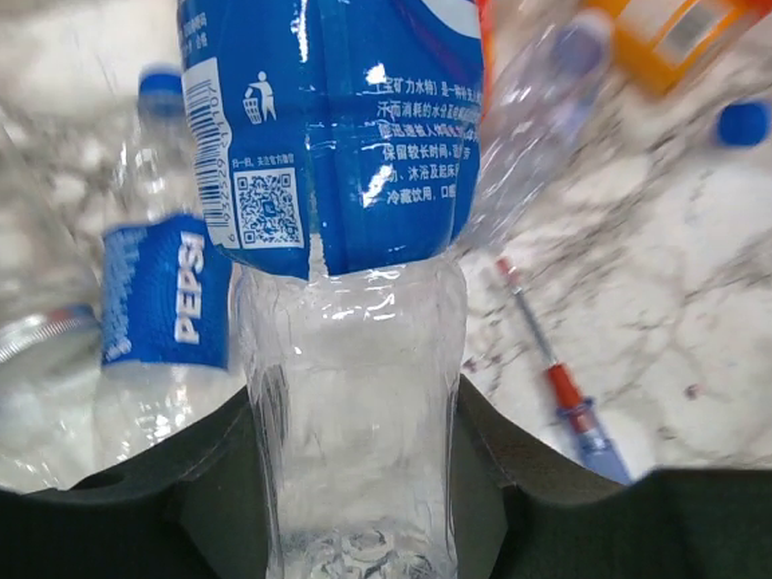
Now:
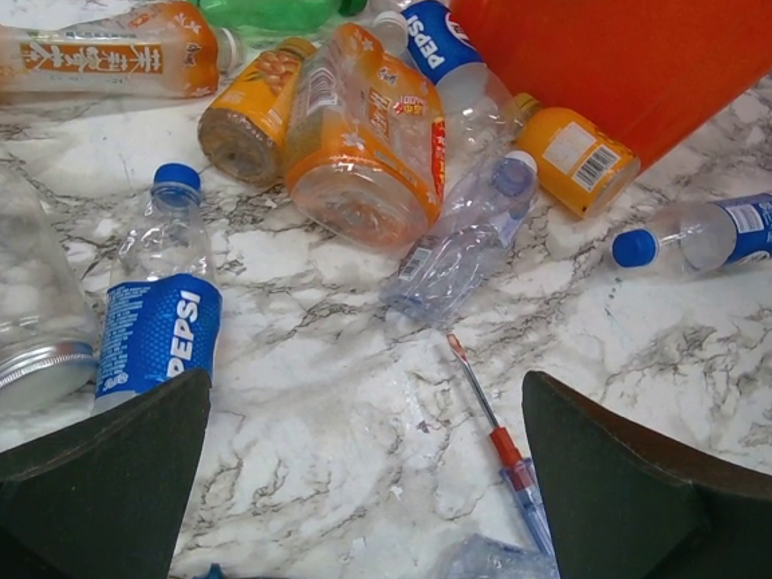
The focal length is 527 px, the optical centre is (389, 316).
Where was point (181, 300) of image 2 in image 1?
[182, 247]
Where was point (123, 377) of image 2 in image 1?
[127, 345]
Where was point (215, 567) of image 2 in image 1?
hidden
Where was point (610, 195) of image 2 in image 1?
[708, 61]
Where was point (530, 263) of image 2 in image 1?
[597, 161]
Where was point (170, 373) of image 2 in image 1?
[179, 336]
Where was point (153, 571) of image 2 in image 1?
on the gripper
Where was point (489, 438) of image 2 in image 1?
[545, 375]
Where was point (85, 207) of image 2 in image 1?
[65, 129]
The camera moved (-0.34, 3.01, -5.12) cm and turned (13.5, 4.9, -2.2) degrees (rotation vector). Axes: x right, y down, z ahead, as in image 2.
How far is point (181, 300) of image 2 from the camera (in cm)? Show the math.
Match in image 1: (182, 247)
Lens distortion: small
With the camera's turn undone = (182, 247) rotated by (-13.5, -4.9, 2.2) degrees = (130, 362)
Shift in y = 362 - 300 = 62 px
Pixels from centre = 362 - 316 = 46 px
Depth = (focal length * move down - pixels from centre * move ahead) / shift = (527 * 3.01 - 46 * (-5.12)) / 62 = (1586.27 - (-235.52)) / 62 = 1821.79 / 62 = 29.4 cm
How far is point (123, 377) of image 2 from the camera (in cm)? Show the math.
Match in image 1: (127, 345)
Lens distortion: small
With the camera's turn undone = (127, 345) rotated by (-13.5, -4.9, 2.2) degrees = (52, 466)
Shift in y = 466 - 377 = 89 px
Pixels from centre = 466 - 316 = 150 px
Depth = (focal length * move down - pixels from centre * move ahead) / shift = (527 * 3.01 - 150 * (-5.12)) / 89 = (1586.27 - (-768)) / 89 = 2354.27 / 89 = 26.5 cm
